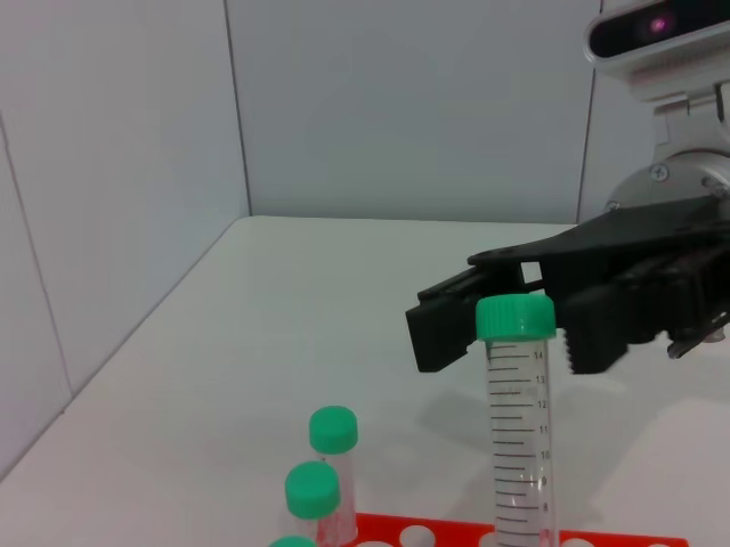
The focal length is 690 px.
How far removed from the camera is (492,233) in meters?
0.745

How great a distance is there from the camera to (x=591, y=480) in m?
0.421

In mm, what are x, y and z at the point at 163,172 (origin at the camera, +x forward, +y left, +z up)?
(608, 169, 91)

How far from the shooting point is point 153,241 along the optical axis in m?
0.600

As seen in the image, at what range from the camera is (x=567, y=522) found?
0.392 meters

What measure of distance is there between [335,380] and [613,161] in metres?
0.407

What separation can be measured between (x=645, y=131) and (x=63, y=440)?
0.605 metres

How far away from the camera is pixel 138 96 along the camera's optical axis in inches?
21.98

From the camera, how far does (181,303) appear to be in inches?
24.51

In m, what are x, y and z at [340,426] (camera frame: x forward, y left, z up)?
(0.290, 0.007, -0.063)

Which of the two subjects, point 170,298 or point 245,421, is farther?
point 170,298

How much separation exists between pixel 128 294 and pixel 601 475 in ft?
1.238

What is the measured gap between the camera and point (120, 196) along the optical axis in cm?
54.2

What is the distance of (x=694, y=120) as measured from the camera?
329 millimetres

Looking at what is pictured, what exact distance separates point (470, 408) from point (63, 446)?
0.893 feet

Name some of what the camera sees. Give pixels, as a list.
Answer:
- tube [516, 446]

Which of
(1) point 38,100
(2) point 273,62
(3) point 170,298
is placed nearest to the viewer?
(1) point 38,100
